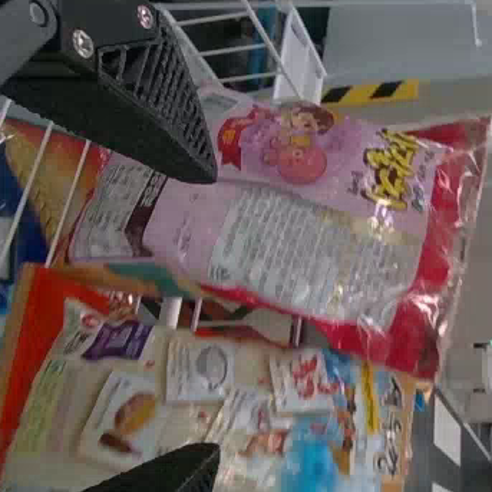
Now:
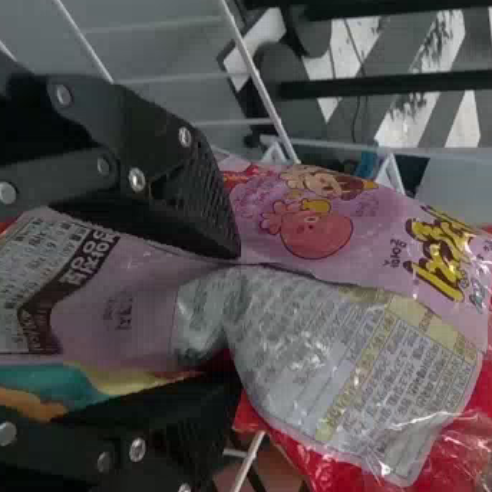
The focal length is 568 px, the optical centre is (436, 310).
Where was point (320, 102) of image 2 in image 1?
out of view
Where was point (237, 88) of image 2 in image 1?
out of view
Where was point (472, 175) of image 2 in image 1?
[380, 19]
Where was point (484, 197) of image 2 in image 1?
[395, 41]
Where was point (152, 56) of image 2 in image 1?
out of view
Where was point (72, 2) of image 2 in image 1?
out of view
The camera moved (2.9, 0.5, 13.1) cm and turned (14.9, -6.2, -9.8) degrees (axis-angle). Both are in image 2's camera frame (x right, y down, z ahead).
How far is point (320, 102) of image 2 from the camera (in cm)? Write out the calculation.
Same point in image 1: out of view, so can't triangulate
Estimated depth: about 228.7 cm
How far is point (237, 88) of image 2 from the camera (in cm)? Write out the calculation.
Same point in image 1: out of view, so can't triangulate
Estimated depth: about 182.6 cm
